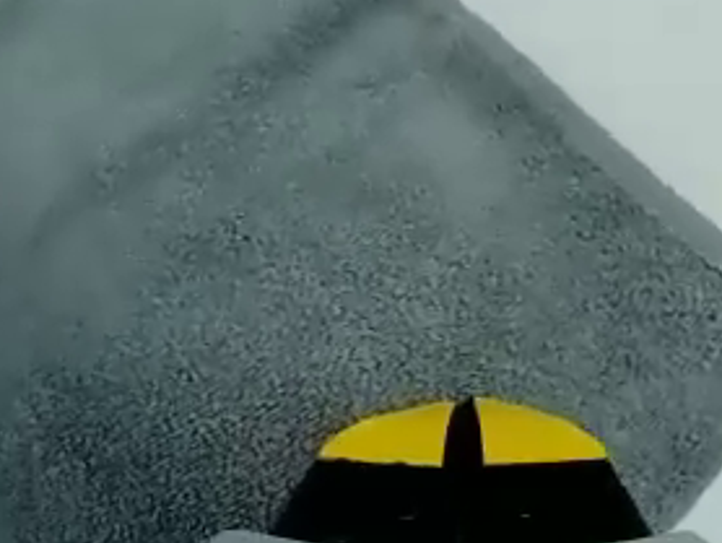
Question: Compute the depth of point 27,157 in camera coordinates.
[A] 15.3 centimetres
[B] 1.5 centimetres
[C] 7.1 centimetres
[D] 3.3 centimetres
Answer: A

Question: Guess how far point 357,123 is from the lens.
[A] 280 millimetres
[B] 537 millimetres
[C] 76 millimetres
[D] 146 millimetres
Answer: D

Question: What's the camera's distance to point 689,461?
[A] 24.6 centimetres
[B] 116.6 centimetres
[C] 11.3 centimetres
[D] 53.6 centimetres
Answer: C

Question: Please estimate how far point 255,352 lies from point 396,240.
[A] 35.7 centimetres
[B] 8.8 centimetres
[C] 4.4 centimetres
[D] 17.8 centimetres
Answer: C

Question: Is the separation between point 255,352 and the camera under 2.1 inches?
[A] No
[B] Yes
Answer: A

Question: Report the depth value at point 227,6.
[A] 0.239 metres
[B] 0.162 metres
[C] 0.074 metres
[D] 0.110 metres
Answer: B

